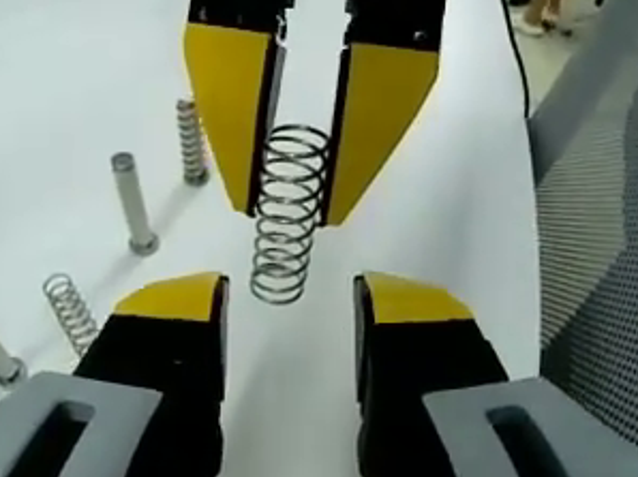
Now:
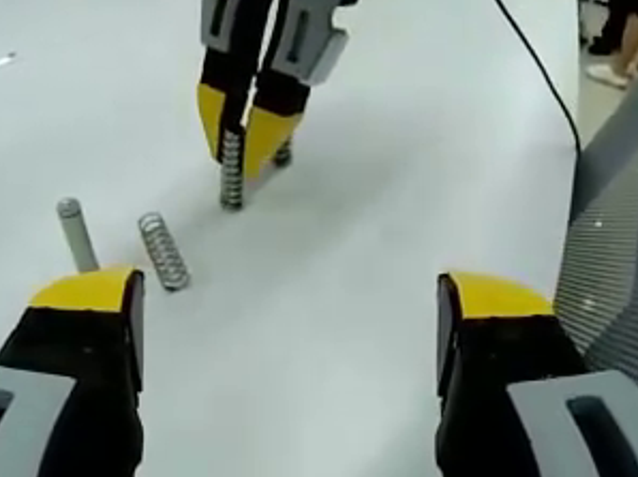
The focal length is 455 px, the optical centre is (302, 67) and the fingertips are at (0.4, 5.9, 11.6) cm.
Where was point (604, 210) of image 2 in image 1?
[570, 180]
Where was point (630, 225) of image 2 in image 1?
[606, 196]
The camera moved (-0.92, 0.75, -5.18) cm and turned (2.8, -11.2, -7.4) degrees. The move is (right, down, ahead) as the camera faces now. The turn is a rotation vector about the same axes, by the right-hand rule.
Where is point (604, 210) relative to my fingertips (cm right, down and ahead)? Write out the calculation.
Match in image 1: (570, 180)
Lens distortion: too large to triangulate
Estimated depth ~ 26.0 cm
Right of the camera ~ 21.5 cm
Down from the camera ~ 10.2 cm
From the fingertips = (right, down, depth) - fingertips = (21.5, 10.2, 26.0) - (0.4, 5.9, 11.6) = (21.1, 4.3, 14.4) cm
Between the fingers? no
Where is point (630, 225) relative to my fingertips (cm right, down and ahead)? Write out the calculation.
Match in image 1: (606, 196)
Lens distortion: too large to triangulate
Estimated depth ~ 21.7 cm
Right of the camera ~ 20.5 cm
Down from the camera ~ 9.9 cm
From the fingertips = (right, down, depth) - fingertips = (20.5, 9.9, 21.7) - (0.4, 5.9, 11.6) = (20.1, 4.0, 10.1) cm
Between the fingers? no
